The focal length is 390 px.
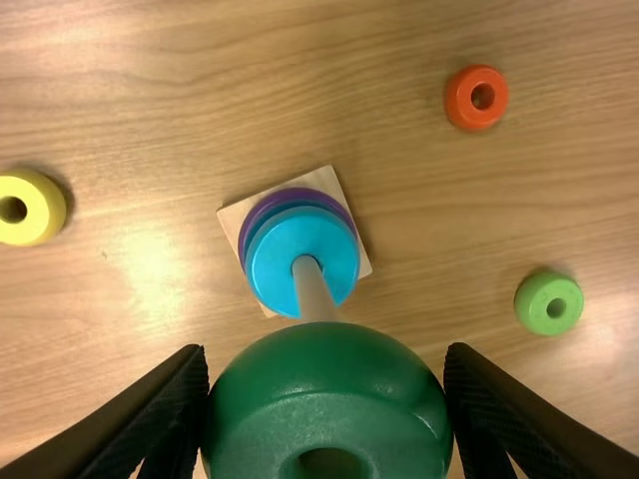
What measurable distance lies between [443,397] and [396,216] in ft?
0.721

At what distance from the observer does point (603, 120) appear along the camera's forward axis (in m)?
0.300

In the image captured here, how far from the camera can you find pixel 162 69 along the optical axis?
0.820 feet

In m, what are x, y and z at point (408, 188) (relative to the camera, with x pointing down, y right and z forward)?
(-0.037, 0.064, 0.291)

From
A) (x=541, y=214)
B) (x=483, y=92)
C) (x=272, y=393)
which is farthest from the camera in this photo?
(x=541, y=214)

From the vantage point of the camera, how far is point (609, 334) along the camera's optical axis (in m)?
0.348

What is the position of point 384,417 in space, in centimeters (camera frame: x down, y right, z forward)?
(3.4, 1.2, 7.4)

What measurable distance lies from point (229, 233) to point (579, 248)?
0.284 metres

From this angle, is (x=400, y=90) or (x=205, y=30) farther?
(x=400, y=90)

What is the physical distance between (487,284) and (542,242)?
56mm

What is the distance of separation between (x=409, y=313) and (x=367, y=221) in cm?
8.5

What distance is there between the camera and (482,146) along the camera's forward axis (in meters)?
0.291

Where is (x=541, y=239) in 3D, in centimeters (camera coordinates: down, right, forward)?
(0.1, 17.8, 31.6)

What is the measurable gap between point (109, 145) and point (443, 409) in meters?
0.260

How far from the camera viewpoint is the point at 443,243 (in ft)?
1.000

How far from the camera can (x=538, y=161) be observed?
30.0 cm

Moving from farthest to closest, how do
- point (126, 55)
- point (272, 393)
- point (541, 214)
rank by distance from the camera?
point (541, 214) → point (126, 55) → point (272, 393)

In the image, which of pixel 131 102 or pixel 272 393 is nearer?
pixel 272 393

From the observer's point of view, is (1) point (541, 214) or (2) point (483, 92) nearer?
(2) point (483, 92)

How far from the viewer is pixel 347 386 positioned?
7.3cm

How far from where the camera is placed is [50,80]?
0.243 m

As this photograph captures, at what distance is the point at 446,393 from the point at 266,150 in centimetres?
22.2

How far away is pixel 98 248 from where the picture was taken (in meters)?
0.270
